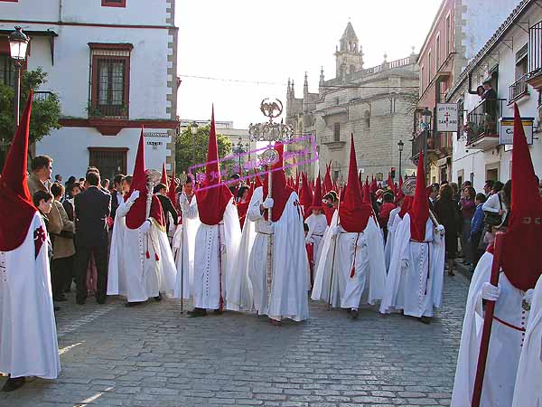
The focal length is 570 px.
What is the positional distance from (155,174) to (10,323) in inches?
175

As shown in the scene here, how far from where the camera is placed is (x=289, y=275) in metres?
7.71

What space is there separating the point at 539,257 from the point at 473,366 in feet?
2.94

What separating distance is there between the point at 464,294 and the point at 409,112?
4837cm

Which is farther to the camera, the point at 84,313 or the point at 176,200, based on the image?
the point at 176,200

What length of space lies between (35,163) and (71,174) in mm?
16968

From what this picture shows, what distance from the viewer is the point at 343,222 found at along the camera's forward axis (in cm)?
852

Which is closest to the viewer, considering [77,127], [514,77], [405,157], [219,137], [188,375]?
[188,375]

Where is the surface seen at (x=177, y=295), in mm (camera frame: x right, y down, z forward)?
(-1387, 1361, 8523)

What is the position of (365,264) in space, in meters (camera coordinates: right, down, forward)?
(1.37, 0.88, 8.33)

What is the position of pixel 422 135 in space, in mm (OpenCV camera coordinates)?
(7364, -3319, 27953)

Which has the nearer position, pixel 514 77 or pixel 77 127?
pixel 514 77

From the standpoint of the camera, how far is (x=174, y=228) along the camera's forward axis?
10.8 m

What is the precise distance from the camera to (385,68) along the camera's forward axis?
61.5 m

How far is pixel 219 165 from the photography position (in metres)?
8.49

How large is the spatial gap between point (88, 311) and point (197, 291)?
159cm

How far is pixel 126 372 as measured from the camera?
552cm

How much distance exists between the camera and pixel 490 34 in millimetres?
25422

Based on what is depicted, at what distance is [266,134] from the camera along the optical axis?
8.76 meters

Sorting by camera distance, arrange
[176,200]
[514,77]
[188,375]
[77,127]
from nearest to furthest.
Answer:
[188,375], [176,200], [514,77], [77,127]

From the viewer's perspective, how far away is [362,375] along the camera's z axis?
5.57 metres

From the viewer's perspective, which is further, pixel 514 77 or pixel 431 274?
pixel 514 77

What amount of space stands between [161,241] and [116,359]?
11.7 ft
